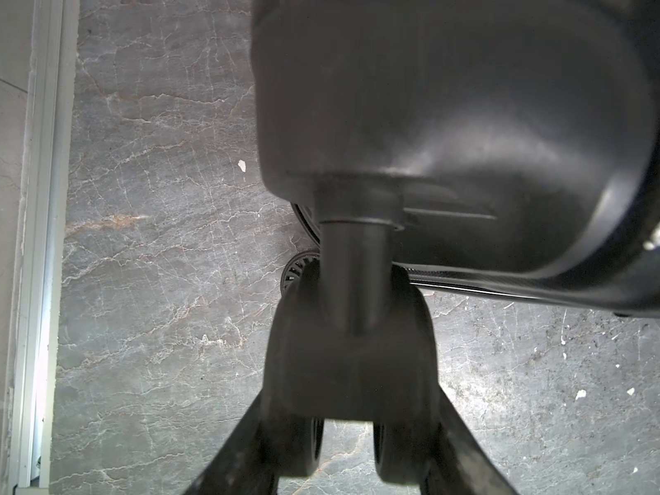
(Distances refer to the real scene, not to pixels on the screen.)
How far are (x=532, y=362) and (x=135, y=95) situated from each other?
43.6cm

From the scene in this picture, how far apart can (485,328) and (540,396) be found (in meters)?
0.08

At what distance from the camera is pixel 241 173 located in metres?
0.26

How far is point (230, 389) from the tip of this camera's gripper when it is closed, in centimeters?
20.4

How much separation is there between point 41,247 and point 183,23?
0.23m

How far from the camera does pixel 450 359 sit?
257 millimetres

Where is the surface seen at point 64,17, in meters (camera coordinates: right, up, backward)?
(-0.243, 0.198, -0.267)

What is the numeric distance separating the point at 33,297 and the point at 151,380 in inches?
5.33

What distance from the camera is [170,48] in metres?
0.26

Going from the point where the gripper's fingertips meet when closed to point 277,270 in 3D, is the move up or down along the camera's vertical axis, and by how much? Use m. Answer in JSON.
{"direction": "up", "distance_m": 0.029}

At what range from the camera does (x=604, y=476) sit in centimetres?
25.7

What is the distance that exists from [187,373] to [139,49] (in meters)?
0.28

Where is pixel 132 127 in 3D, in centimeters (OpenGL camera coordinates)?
(-17.6, 10.1, -25.9)

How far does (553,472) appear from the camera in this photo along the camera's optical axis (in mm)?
258

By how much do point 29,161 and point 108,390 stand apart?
221 mm

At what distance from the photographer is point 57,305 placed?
0.27 m

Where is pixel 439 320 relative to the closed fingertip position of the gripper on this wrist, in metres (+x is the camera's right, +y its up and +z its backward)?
(0.098, -0.016, -0.160)

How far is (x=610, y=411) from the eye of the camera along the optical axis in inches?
10.05

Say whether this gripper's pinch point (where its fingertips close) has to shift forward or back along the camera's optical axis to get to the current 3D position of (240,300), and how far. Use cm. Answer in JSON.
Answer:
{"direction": "forward", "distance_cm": 16.3}

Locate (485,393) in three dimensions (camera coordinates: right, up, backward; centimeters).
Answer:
(14.9, -13.0, -25.7)

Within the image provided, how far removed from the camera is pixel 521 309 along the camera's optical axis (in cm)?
25.5

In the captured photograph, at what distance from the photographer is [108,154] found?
260 millimetres
